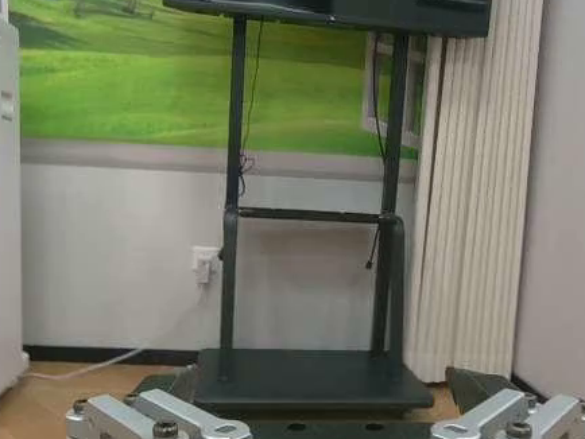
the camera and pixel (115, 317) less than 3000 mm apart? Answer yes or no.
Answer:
yes
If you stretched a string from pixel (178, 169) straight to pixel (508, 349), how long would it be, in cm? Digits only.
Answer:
129.2
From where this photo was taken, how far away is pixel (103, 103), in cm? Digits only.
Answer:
176.7
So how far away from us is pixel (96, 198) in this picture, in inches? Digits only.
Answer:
70.6
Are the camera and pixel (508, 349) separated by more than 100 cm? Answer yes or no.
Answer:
yes
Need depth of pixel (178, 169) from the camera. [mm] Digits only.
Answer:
1805
